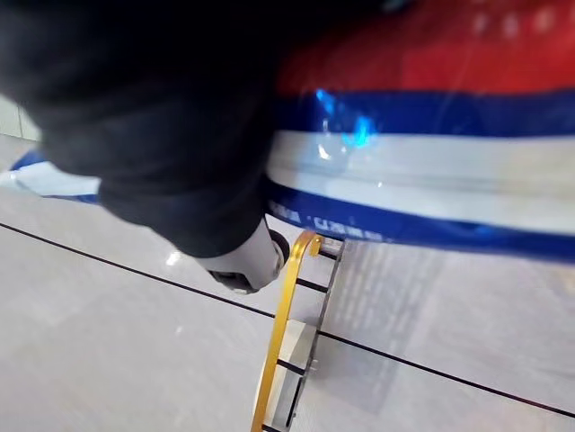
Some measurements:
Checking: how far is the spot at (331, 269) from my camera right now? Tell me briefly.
Approximately 36.2 centimetres.
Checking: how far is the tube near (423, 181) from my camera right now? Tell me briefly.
Approximately 5.6 centimetres.
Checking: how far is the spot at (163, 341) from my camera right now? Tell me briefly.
Approximately 48.2 centimetres.
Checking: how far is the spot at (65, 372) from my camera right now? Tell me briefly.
Approximately 58.6 centimetres.
